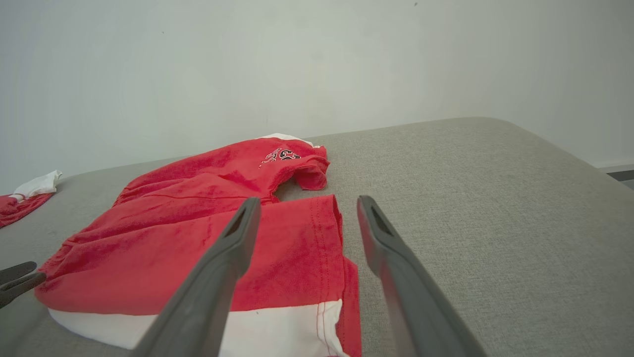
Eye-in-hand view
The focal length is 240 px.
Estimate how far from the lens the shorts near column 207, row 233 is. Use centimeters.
22.5 centimeters.
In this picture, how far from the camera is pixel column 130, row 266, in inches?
8.6 inches.
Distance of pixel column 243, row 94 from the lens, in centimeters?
61.4 centimeters.
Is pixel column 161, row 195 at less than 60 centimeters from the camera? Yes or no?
Yes.
